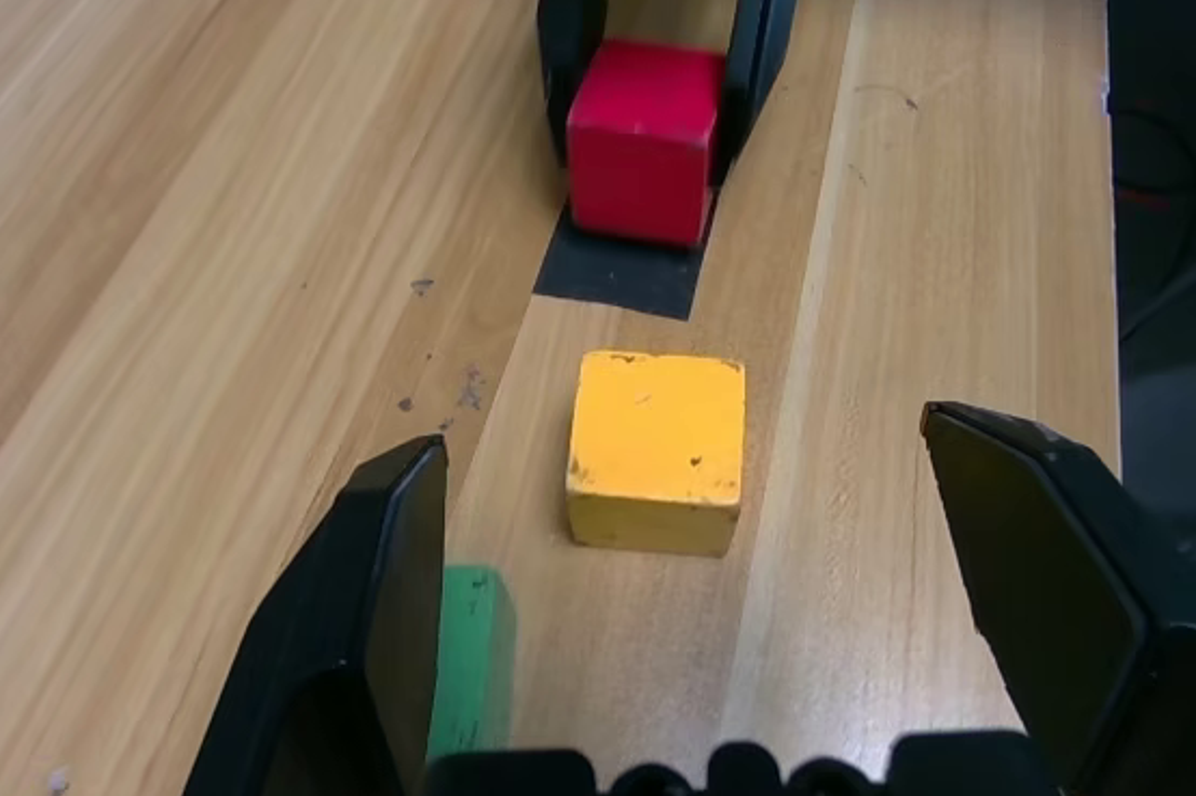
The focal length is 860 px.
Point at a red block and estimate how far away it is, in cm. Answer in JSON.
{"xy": [642, 119], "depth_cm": 23.5}
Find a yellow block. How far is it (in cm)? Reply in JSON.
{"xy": [657, 419], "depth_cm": 20.3}
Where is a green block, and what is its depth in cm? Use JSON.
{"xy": [469, 721], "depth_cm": 17.0}
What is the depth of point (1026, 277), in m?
0.261
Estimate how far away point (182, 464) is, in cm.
24.4
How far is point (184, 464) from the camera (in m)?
0.244
